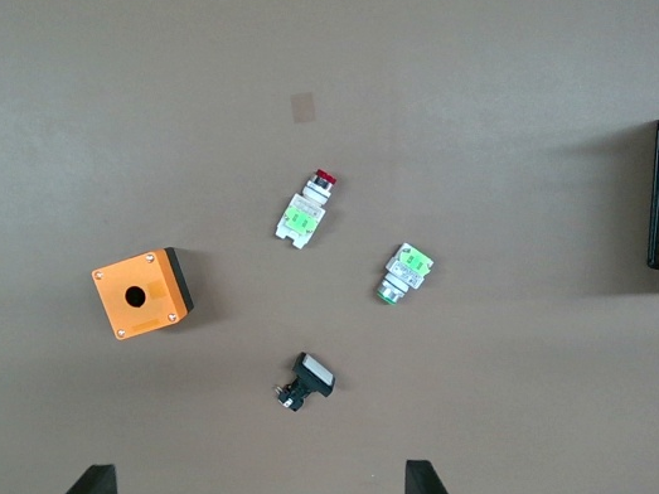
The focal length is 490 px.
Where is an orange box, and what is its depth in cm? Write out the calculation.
Location: (144, 290)
Edges: (131, 257), (155, 327)
Apparent size = sqrt((155 - 131)^2 + (327 - 257)^2) = 74 px
Actual size: about 7.5 cm
Depth = focal length * actual size / apparent size = 490 * 7.5 / 74 = 49.7 cm
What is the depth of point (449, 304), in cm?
54.7
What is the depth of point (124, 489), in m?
0.605
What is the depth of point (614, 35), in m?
0.493
